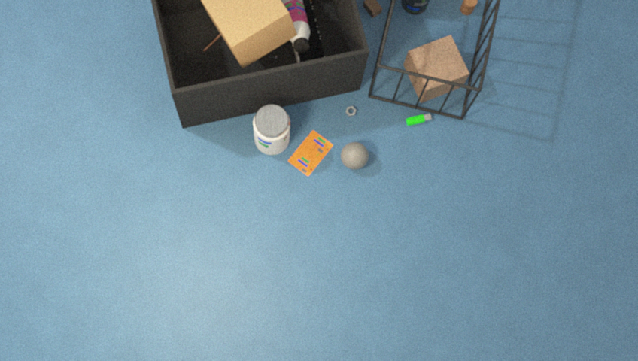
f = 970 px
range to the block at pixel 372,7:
2.1 m
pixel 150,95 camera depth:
2.0 m
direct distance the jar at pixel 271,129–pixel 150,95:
0.3 m
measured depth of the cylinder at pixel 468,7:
2.0 m
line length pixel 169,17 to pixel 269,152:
0.4 m
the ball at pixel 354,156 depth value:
1.9 m
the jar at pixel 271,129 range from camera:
1.9 m
